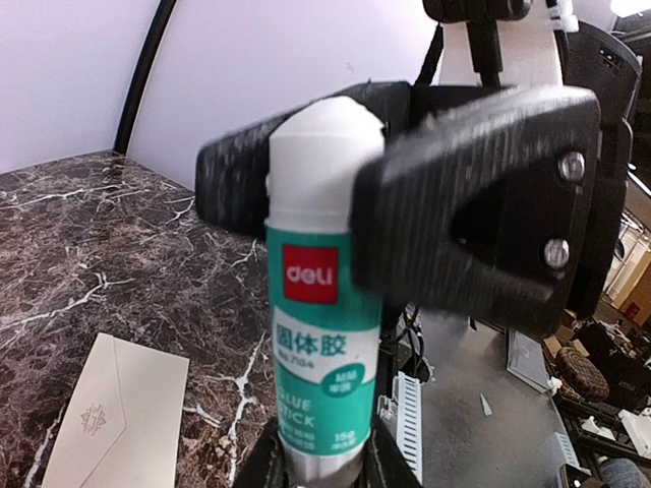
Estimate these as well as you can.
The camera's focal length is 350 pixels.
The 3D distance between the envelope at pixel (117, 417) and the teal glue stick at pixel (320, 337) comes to 31 centimetres.
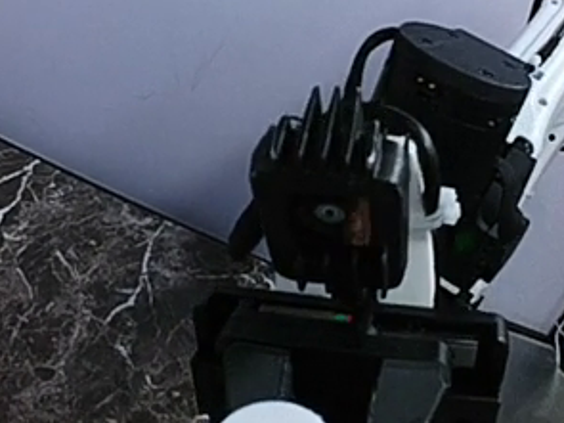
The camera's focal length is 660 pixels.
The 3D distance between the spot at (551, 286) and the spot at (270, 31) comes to 47 centimetres.
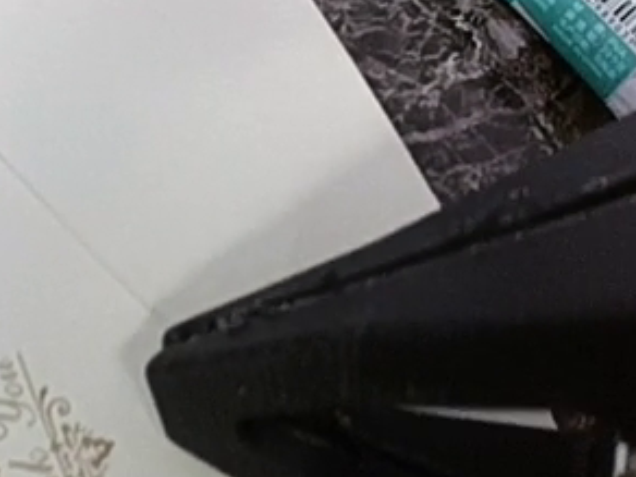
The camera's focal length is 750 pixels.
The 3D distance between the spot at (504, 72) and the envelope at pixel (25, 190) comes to 10 centimetres.
